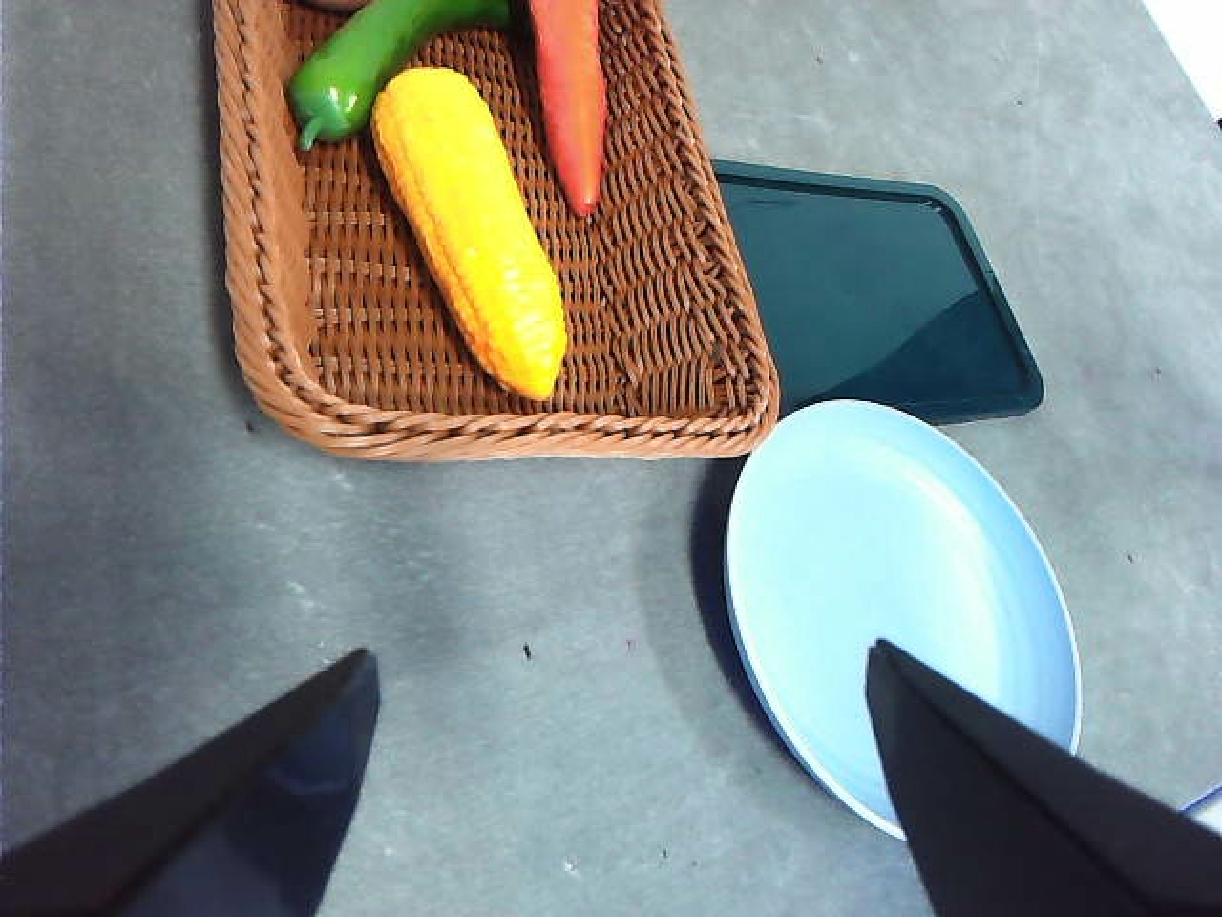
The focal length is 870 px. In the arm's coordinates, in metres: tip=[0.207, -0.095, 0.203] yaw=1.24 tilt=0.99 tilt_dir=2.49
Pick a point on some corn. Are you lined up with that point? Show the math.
Corn: at (472, 230)
Going straight down, the gripper lands at: (367, 853)
Gap right in the picture: about -0.007 m (as if seen from straight overhead; perspective puts the point's pixel right of the landing spot)
Gap up in the picture: about 0.199 m
Picture right, in the arm's axes = (cos(yaw), sin(yaw)) = (cos(1.24), sin(1.24)) = (0.325, 0.946)
Picture up, in the arm's axes = (-sin(yaw), cos(yaw)) = (-0.946, 0.325)
Move = gap right * picture right + gap up * picture up = -0.007 * (0.325, 0.946) + 0.199 * (-0.946, 0.325) = (-0.191, 0.058) m
Target = tip + move = (0.207, -0.095) + (-0.191, 0.058) = (0.016, -0.037) m
Distance to move = sqrt((-0.191)^2 + 0.058^2) = 0.200 m
Lined up (within 0.02 m)? 0.200 >= 0.02, so no
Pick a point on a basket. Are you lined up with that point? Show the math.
Basket: at (270, 325)
Going straight down, the gripper lands at: (367, 853)
Gap right in the picture: about -0.063 m
Gap up in the picture: about 0.128 m
Picture right, in the arm's axes = (cos(yaw), sin(yaw)) = (cos(1.24), sin(1.24)) = (0.325, 0.946)
Picture up, in the arm's axes = (-sin(yaw), cos(yaw)) = (-0.946, 0.325)
Move = gap right * picture right + gap up * picture up = -0.063 * (0.325, 0.946) + 0.128 * (-0.946, 0.325) = (-0.142, -0.018) m
Target = tip + move = (0.207, -0.095) + (-0.142, -0.018) = (0.065, -0.113) m
Distance to move = sqrt((-0.142)^2 + (-0.018)^2) = 0.143 m
Lined up (within 0.02 m)? 0.143 >= 0.02, so no
